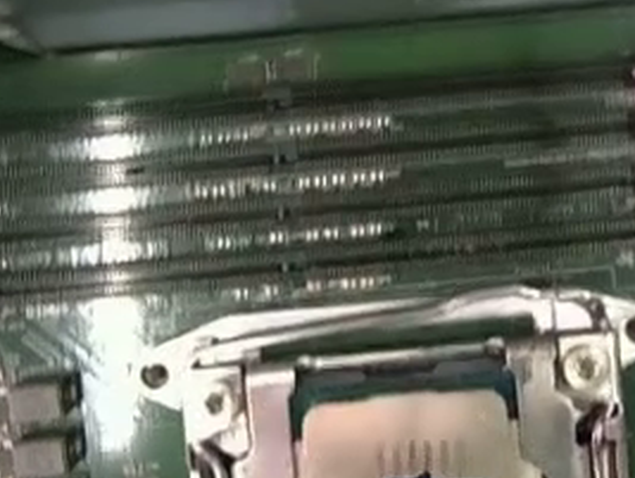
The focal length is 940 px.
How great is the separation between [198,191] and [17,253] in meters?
0.037

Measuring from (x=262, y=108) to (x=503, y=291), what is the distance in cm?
5.8

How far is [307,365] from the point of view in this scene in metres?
0.183

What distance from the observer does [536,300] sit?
181mm

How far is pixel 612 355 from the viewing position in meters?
0.180

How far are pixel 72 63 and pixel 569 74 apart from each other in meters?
0.096

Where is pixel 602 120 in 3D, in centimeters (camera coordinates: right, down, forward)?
(5.5, -2.3, 17.7)

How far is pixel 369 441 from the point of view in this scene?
180mm

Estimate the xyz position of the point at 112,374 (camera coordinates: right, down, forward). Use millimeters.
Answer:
(-40, 26, 189)

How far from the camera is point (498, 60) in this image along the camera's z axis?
0.178 meters

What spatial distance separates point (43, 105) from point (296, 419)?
0.254ft

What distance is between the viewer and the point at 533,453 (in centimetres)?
17.9

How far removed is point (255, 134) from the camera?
182mm

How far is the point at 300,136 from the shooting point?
182mm

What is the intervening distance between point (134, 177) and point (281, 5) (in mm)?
46

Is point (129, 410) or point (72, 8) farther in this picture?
point (129, 410)

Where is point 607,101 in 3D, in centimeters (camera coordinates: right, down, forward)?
(5.6, -2.7, 17.7)

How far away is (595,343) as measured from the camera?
180 mm

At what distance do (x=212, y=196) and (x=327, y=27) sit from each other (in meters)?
0.039
